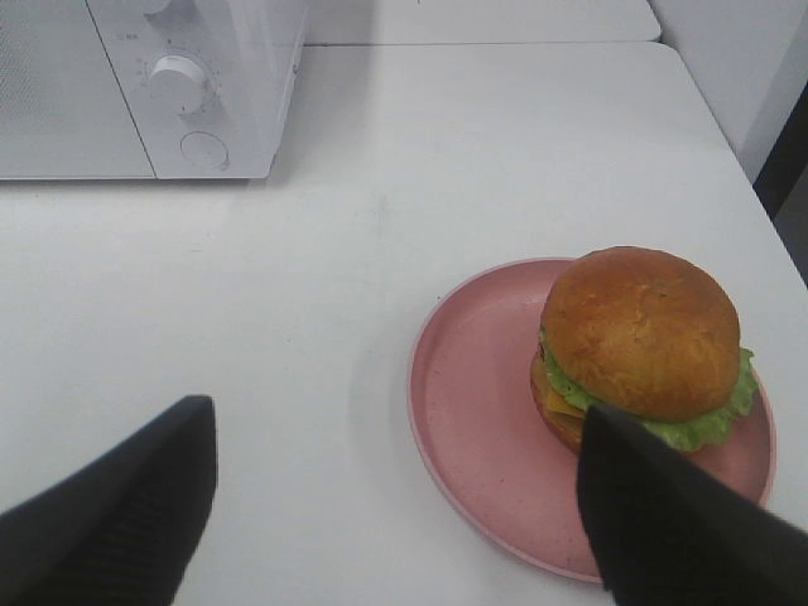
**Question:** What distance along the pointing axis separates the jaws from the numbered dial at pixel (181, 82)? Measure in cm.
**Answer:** 35.1

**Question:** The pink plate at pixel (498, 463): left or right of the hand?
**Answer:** right

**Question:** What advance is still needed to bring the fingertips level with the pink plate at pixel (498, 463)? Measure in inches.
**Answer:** 7.8

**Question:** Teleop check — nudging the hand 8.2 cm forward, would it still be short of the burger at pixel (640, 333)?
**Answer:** Yes

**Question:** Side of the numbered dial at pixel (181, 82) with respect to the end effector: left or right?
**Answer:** left

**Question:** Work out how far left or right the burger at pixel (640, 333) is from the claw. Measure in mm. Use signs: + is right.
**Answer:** 119

